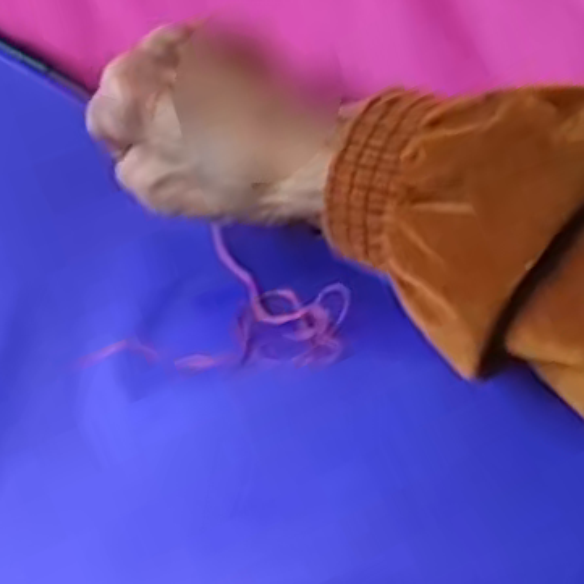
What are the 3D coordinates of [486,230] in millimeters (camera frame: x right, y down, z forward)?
(57, -18, 275)

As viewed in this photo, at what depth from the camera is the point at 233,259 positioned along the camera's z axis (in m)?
0.394

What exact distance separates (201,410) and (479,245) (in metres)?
0.131

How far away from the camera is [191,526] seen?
1.090 ft

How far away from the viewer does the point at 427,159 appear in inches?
11.50

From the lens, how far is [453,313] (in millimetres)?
283

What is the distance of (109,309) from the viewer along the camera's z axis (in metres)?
0.378

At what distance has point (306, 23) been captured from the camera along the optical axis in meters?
0.407

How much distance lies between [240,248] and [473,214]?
14.1 centimetres

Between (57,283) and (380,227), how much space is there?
14.7cm

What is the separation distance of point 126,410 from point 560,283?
0.174 meters

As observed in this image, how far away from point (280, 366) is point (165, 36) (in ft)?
0.418

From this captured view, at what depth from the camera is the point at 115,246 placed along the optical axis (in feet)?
1.274

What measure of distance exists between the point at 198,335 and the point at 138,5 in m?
0.158

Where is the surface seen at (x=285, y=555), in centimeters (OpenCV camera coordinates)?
(-0.2, 9.2, 31.7)

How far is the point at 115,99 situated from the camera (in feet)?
1.132

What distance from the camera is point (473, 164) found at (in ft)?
0.923

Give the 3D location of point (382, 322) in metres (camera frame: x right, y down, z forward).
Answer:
(0.034, 0.012, 0.349)
